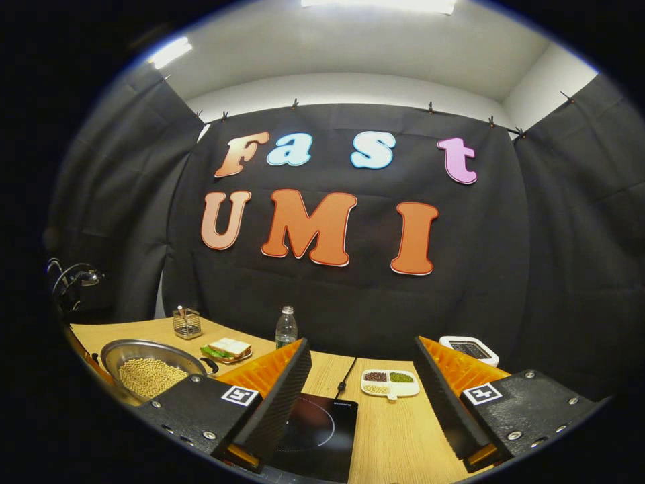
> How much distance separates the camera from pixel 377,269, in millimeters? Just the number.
716
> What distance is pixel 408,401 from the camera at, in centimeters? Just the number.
35.7
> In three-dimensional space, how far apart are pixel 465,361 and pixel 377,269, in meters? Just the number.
0.648
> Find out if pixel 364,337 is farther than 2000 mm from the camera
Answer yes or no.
No
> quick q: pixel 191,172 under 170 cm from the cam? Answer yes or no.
Yes
